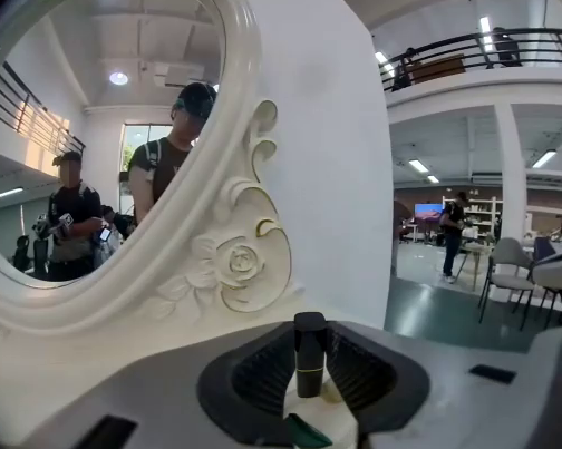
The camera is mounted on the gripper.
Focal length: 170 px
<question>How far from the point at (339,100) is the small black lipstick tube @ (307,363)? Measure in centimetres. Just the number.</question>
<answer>56.9</answer>
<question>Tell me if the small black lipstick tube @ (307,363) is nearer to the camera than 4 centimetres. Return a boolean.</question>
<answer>false</answer>
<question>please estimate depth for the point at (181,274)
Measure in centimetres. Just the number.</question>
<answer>18.8</answer>
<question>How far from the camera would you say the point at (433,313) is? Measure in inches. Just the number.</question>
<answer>46.2</answer>
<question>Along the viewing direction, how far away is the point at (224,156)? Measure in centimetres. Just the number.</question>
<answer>19.7</answer>
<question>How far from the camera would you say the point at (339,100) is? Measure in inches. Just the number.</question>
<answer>15.9</answer>
